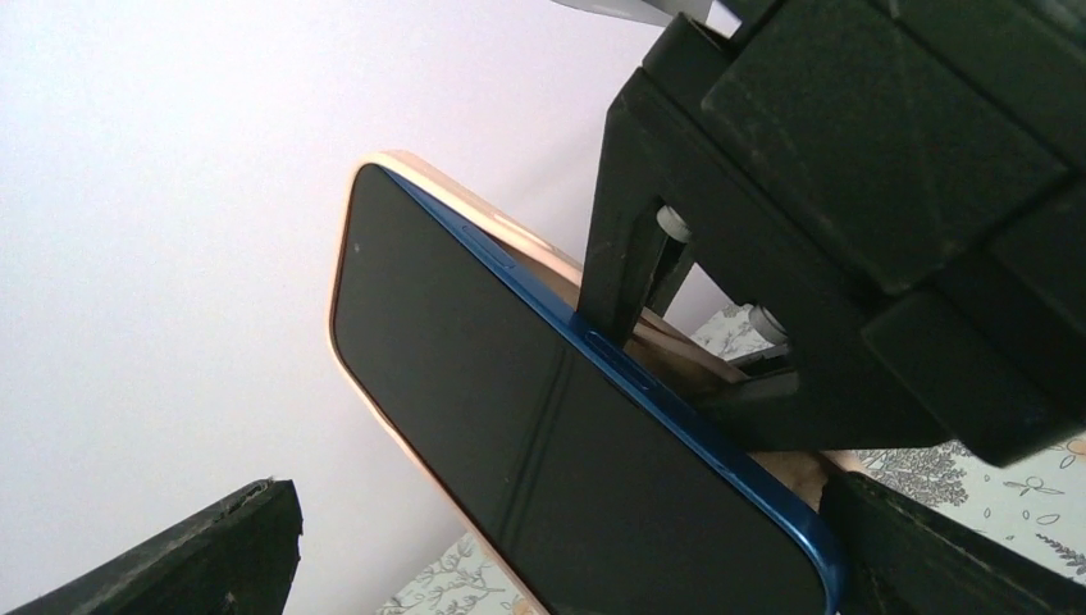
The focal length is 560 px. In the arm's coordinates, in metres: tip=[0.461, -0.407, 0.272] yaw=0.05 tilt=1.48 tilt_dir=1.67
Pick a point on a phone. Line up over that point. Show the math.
Phone: at (632, 518)
Going straight down, the gripper lands at: (624, 595)
Offset right in the image ~ 0.008 m
Offset up in the image ~ 0.007 m
Image right, in the arm's axes = (cos(yaw), sin(yaw)) = (cos(0.05), sin(0.05)) = (0.999, 0.050)
Image up, in the arm's axes = (-sin(yaw), cos(yaw)) = (-0.050, 0.999)
Move = offset right * image right + offset up * image up = 0.008 * (0.999, 0.050) + 0.007 * (-0.050, 0.999) = (0.008, 0.007) m
Goal = tip + move = (0.461, -0.407) + (0.008, 0.007) = (0.469, -0.400) m
Distance to move = sqrt(0.008**2 + 0.007**2) = 0.011 m
Already lined up (within 0.02 m)? 0.011 < 0.02, so yes
